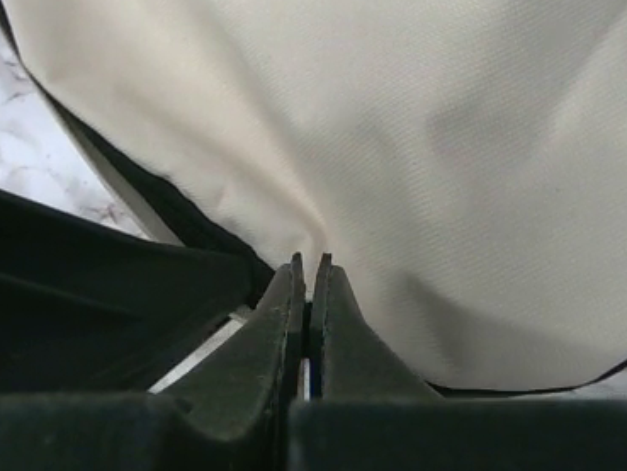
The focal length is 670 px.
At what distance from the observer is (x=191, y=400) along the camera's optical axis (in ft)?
0.255

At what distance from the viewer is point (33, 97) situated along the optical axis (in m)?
0.414

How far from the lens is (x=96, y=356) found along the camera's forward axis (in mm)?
152

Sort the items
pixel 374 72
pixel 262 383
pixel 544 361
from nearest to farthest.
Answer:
pixel 262 383 → pixel 374 72 → pixel 544 361

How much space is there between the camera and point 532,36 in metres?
0.154

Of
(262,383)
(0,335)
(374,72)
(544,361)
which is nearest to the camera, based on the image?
(262,383)

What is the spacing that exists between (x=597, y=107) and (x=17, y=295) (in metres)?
0.143

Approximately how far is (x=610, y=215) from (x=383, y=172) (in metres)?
0.060

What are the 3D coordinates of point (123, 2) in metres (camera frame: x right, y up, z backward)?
(-0.059, 0.072, -0.205)

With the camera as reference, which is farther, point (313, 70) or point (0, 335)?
point (313, 70)

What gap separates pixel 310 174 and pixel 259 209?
0.021m

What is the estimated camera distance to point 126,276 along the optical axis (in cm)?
17.1

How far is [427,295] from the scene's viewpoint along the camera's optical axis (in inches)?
7.46

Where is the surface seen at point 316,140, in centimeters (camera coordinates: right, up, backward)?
(0.1, 2.6, -18.2)

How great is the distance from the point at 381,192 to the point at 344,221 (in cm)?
1.5

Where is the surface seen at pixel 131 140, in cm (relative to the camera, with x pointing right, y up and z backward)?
(-5.8, 3.1, -21.4)

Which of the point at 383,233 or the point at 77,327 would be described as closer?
the point at 77,327

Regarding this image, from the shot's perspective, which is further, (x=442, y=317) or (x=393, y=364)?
(x=442, y=317)

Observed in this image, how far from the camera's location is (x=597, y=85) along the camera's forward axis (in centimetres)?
15.9

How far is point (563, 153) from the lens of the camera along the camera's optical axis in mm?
166

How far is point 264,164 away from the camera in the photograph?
0.194m

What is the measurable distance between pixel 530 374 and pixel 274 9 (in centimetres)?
12.7

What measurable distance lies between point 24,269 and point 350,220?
0.084 m
